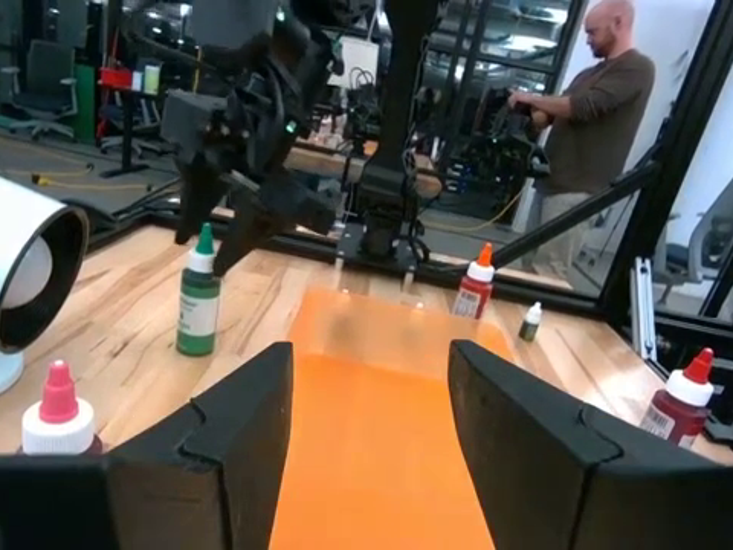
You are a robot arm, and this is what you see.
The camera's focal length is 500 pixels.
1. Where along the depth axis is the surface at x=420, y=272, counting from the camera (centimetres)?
77.3cm
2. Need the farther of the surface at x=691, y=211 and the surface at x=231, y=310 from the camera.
the surface at x=691, y=211
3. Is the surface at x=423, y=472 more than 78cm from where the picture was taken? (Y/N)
N
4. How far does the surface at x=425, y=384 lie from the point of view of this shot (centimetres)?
48.7cm
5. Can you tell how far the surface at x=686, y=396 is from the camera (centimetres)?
37.9cm
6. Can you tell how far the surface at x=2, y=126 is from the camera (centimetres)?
372.7cm
